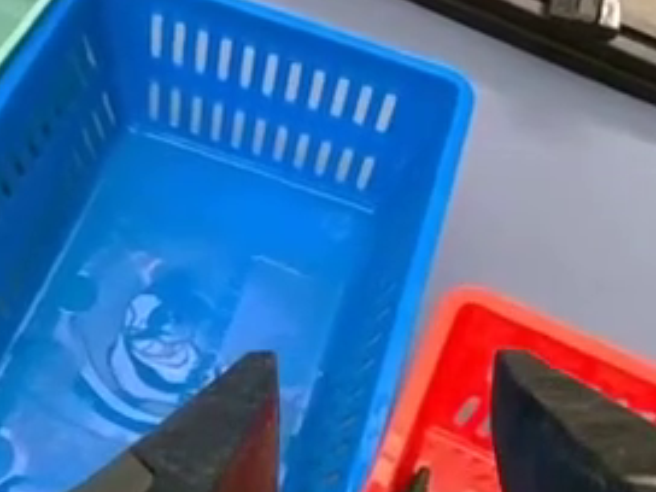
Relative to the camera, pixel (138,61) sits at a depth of 0.232 m.
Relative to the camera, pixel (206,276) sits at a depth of 0.234 m.
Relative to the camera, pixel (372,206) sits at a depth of 0.249 m.
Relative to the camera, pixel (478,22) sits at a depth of 0.298 m.
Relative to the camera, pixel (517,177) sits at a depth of 0.271 m.
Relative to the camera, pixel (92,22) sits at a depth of 0.217 m.
